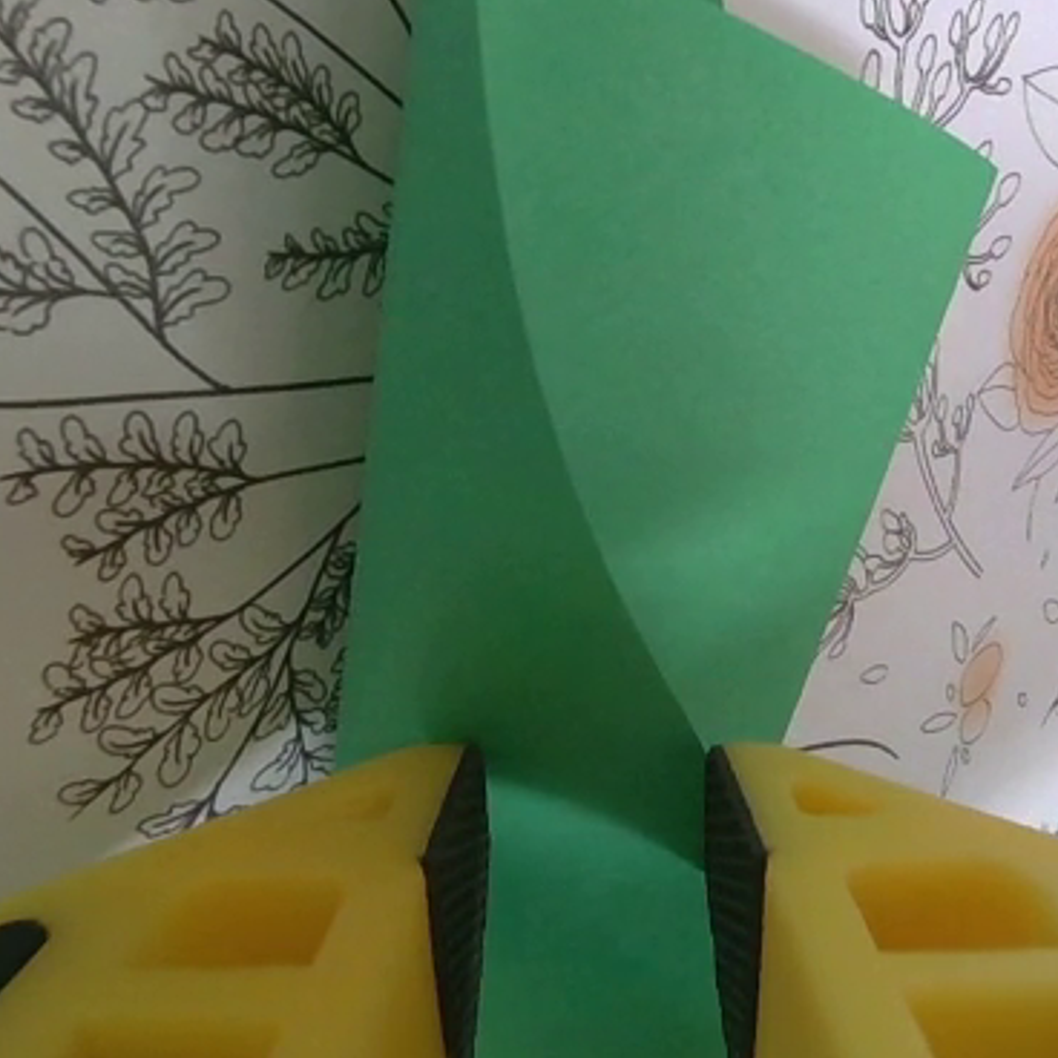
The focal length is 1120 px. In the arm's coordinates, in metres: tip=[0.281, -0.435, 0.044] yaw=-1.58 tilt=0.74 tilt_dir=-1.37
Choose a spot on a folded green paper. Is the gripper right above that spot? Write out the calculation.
Folded green paper: pixel (656, 412)
Where the gripper would land: (489, 714)
Error right in the image ≈ 0.029 m
Error up in the image ≈ 0.021 m
Image right, in the arm's axes = (cos(yaw), sin(yaw)) = (cos(-1.58), sin(-1.58)) = (-0.009, -1.000)
Image up, in the arm's axes = (-sin(yaw), cos(yaw)) = (1.000, -0.009)
Move = error right × image right + error up × image up = 0.029 × (-0.009, -1.000) + 0.021 × (1.000, -0.009) = (0.021, -0.029) m
Target = tip + move = (0.281, -0.435) + (0.021, -0.029) = (0.302, -0.464) m
Distance to move = √(0.021² + (-0.029)²) = 0.036 m
Lined up (within 0.02 m)? 0.036 ≥ 0.02, so no
